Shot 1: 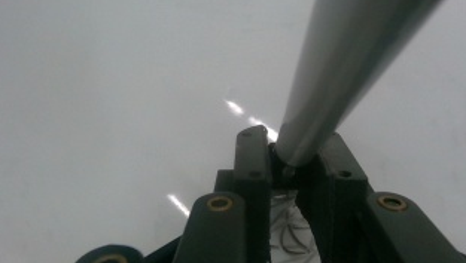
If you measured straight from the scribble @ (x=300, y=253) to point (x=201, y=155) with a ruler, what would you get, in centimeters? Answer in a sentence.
The distance is about 5.5 cm.
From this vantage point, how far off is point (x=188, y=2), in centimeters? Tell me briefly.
16.6 cm from the camera.
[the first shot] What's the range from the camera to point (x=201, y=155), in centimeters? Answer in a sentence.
Point (x=201, y=155) sits about 13.7 cm away.
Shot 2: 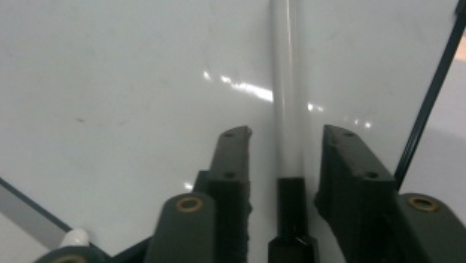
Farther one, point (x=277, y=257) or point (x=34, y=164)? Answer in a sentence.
My answer is point (x=34, y=164).
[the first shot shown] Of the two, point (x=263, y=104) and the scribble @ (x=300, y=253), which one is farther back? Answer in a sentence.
That's point (x=263, y=104).
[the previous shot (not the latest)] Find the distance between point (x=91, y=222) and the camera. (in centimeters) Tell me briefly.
Somewhere near 14.6 cm.
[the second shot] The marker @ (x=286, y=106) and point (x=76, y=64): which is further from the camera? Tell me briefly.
point (x=76, y=64)
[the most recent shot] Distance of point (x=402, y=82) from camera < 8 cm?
no
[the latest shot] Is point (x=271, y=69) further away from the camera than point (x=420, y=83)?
yes
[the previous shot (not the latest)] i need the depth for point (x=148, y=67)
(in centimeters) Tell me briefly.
16.3 cm or so.
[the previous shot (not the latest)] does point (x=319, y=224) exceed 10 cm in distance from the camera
no
